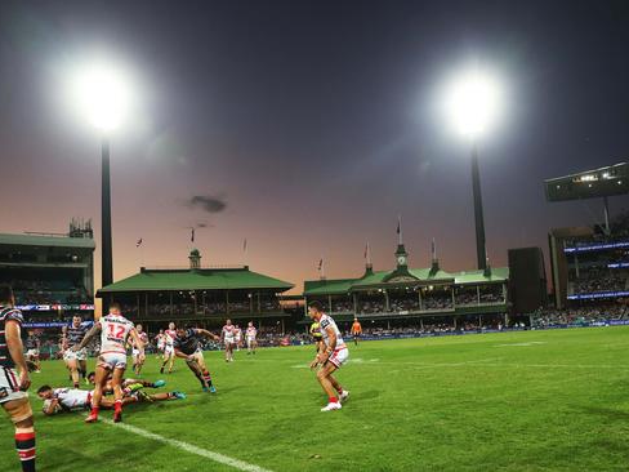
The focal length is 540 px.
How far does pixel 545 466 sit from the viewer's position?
6229 mm

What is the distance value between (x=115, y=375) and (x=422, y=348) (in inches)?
1019

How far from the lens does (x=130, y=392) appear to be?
547 inches

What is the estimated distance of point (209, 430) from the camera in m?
9.93

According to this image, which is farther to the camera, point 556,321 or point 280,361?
point 556,321

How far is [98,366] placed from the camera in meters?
12.0

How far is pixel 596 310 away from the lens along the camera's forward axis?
253 ft

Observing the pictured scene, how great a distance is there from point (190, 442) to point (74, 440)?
248 cm

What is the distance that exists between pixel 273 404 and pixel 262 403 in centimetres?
49

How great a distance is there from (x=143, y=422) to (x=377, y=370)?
34.5 ft

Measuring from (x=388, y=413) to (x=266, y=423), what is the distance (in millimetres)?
2366

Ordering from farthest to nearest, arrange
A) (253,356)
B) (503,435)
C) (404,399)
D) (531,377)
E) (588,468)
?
(253,356)
(531,377)
(404,399)
(503,435)
(588,468)

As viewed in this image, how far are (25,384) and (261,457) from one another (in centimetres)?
326

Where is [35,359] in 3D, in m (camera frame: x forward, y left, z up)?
(29.50, 15.08, -6.66)

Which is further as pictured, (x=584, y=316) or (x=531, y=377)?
(x=584, y=316)

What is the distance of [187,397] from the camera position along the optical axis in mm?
14972

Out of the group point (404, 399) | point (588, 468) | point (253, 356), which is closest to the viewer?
point (588, 468)

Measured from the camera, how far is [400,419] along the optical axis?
9684 millimetres

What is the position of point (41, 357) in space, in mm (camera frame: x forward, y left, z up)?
(57809, 28875, -12915)

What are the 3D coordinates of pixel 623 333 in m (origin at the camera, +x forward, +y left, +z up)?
(35.76, -20.78, -6.55)

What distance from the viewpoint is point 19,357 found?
7.07 meters

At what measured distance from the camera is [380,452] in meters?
7.42

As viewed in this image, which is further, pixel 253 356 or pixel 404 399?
pixel 253 356
